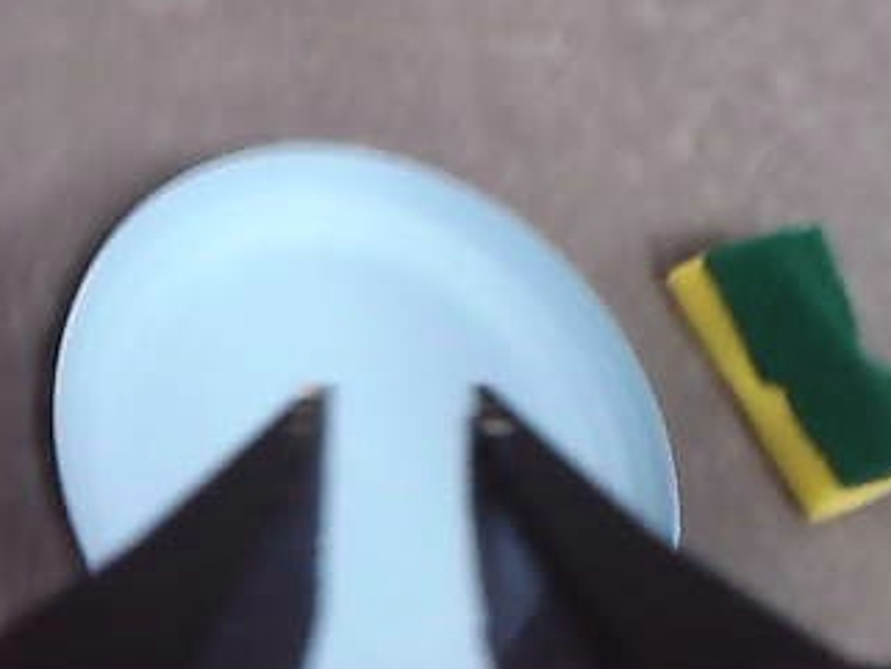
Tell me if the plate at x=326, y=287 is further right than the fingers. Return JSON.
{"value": false}
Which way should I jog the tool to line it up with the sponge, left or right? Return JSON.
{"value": "right"}
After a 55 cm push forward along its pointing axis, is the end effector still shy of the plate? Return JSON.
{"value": false}
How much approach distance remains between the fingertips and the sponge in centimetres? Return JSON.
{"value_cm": 30.8}
